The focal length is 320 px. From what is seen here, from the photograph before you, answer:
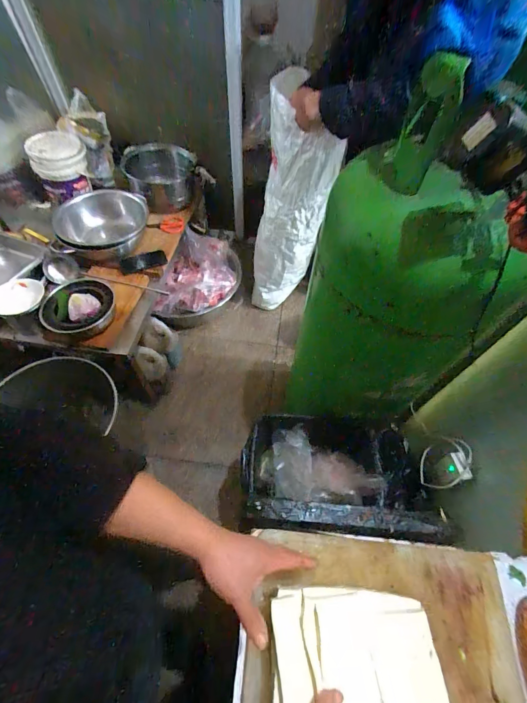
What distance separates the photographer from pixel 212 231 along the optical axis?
6.231 feet

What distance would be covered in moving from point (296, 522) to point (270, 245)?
3.665 feet

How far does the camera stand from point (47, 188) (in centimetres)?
135.0

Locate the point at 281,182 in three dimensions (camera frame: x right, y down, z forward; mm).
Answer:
(63, -605, 1146)

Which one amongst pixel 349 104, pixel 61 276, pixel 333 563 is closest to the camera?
pixel 333 563

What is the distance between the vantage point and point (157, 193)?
1.399m

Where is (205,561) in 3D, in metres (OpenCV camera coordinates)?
(-0.066, 0.238, 0.362)

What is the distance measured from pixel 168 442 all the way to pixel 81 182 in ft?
3.717

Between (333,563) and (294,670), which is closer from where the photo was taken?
(294,670)

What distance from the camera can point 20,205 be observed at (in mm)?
1335

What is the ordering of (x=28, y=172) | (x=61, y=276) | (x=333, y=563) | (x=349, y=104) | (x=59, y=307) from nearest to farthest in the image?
(x=333, y=563) < (x=349, y=104) < (x=59, y=307) < (x=61, y=276) < (x=28, y=172)

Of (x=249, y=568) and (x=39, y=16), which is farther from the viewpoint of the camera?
(x=39, y=16)

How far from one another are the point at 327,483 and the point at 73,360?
949mm

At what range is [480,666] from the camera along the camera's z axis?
424 mm

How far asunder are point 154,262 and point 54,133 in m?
0.748

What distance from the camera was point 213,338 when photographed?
5.327 ft

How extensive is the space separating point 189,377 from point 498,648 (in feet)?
4.294

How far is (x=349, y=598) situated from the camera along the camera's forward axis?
405 mm

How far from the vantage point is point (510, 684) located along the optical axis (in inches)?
16.27

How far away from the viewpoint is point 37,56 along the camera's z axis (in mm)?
1360

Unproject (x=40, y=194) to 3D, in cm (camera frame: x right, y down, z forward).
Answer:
(-96.1, -67.6, 138.3)

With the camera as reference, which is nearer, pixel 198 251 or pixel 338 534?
pixel 338 534

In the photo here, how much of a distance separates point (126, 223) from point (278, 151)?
2.194ft
